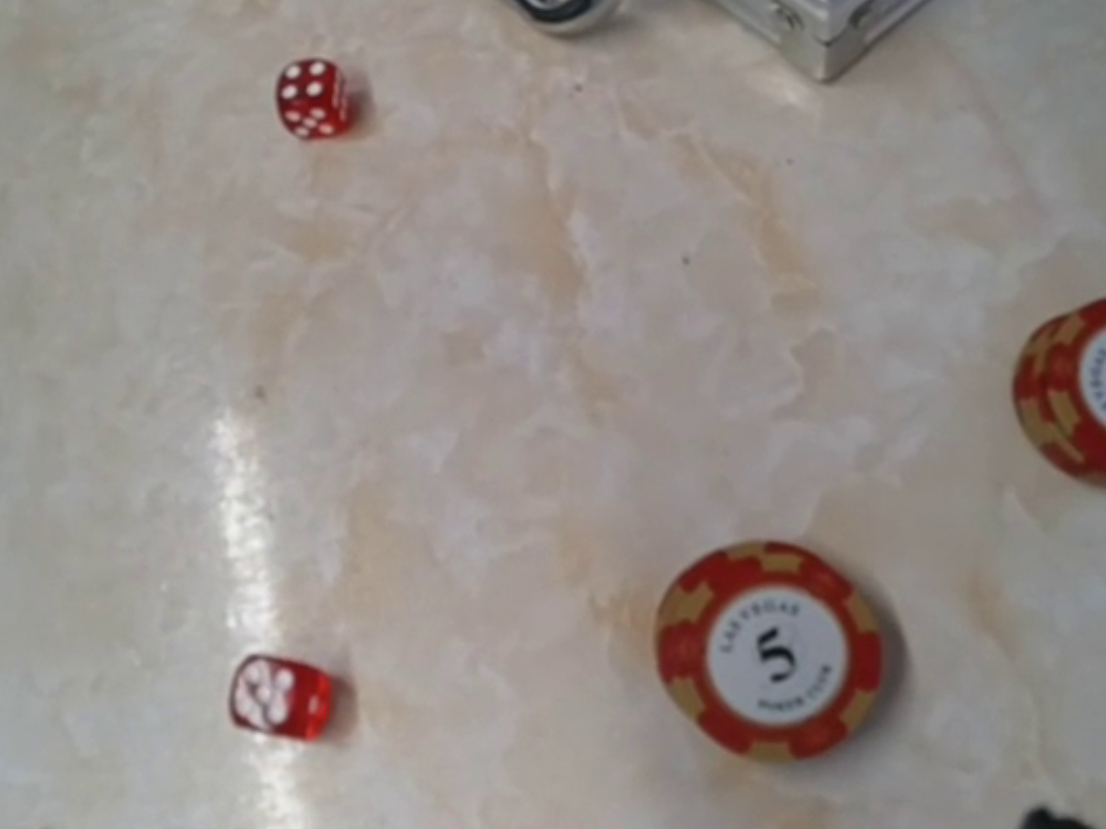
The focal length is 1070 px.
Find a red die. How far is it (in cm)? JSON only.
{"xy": [280, 695], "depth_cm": 20.6}
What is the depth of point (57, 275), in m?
0.282
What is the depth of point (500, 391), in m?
0.243
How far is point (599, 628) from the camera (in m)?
0.216
